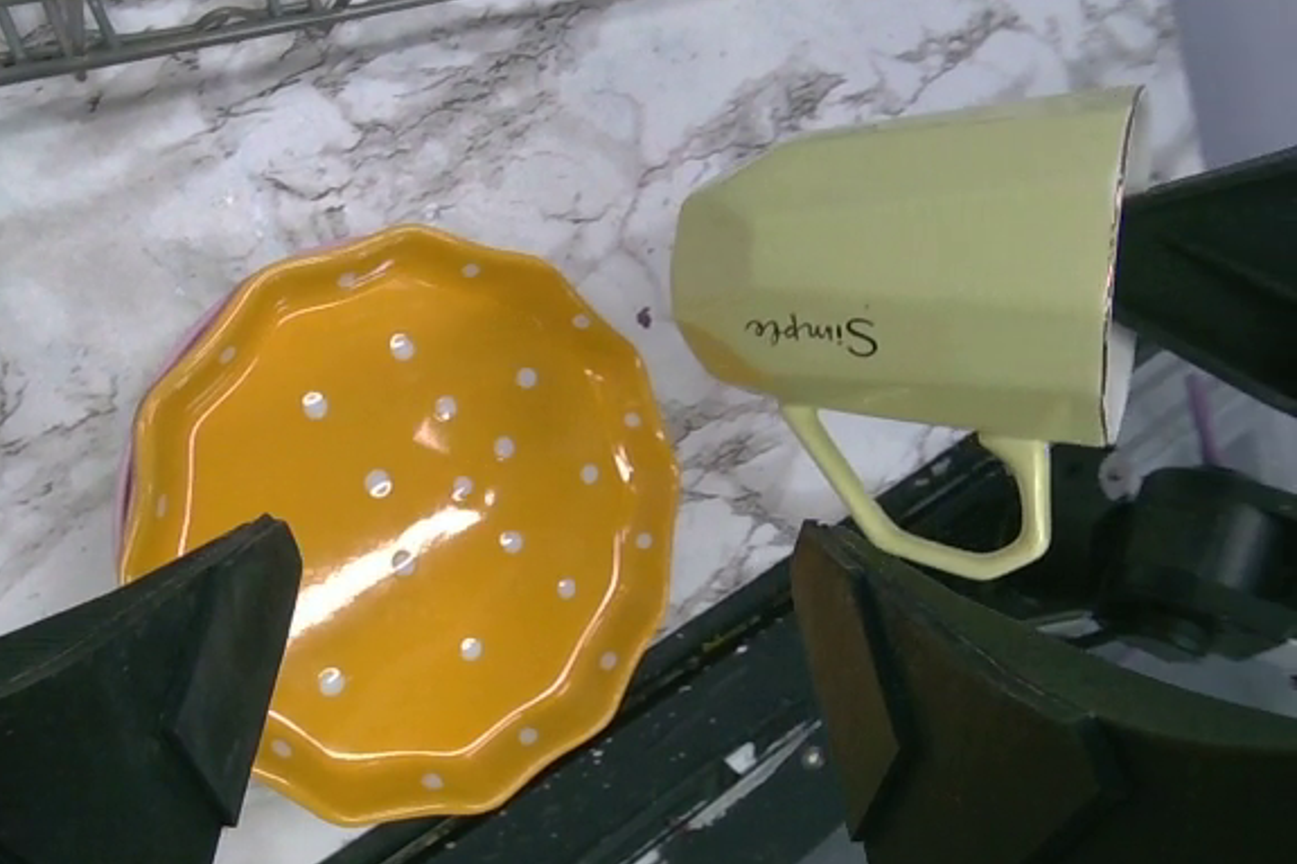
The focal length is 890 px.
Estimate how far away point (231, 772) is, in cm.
12.4
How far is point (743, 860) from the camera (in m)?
0.439
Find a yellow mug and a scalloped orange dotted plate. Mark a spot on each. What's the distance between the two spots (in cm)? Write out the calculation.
Yellow mug: pixel (907, 269), depth: about 19.7 cm
Scalloped orange dotted plate: pixel (407, 393), depth: about 30.3 cm
Offset across the image: about 13.5 cm
Depth offset = 30.3 - 19.7 = 10.6 cm
Distance = sqrt(offset across the image^2 + depth offset^2) = sqrt(13.5^2 + 10.6^2) = 17.2 cm
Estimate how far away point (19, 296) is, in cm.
28.9
